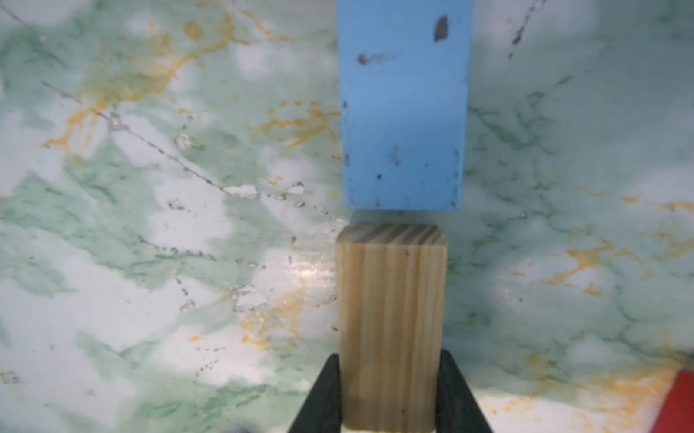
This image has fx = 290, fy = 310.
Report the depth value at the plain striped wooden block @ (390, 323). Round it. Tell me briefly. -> I'd estimate 0.08m.
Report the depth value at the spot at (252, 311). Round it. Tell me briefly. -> I'd estimate 0.11m.
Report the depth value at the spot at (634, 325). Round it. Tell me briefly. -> I'd estimate 0.08m.
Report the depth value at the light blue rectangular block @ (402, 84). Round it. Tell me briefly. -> I'd estimate 0.06m.
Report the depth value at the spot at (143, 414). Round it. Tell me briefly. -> I'd estimate 0.13m.
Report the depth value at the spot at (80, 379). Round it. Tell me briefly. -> I'd estimate 0.13m.
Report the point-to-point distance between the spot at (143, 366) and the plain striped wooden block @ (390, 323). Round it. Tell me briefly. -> 0.11m or so.
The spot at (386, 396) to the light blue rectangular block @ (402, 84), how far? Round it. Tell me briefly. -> That's roughly 0.08m.
